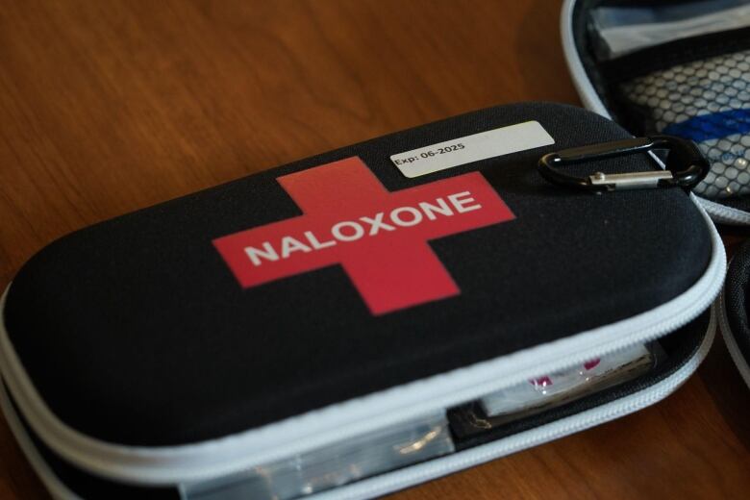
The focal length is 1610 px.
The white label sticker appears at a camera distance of 44.1 cm.
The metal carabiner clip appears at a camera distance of 42.0 cm.
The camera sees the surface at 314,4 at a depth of 54.4 cm.
